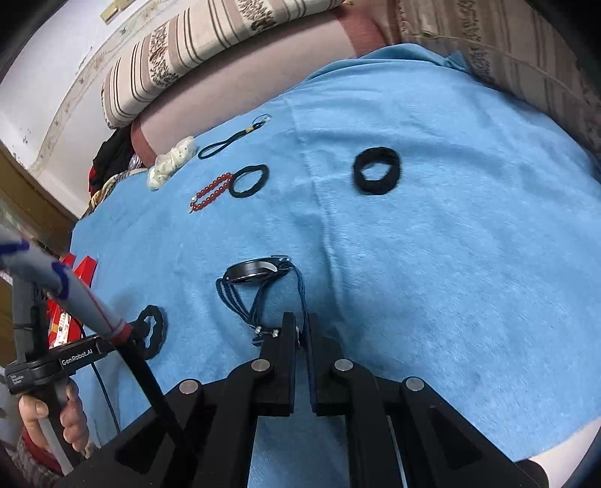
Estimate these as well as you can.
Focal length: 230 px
Prompt: Say the depth of the spot at pixel 360,92.
Response: approximately 27.6 centimetres

Prompt: Check the photo: how much farther is the spot at pixel 217,90 than the spot at pixel 474,385?
Response: approximately 36.6 centimetres

Prompt: The dark round clasp at 251,271 and the spot at pixel 293,354: which one is nearer to the camera?
Response: the spot at pixel 293,354

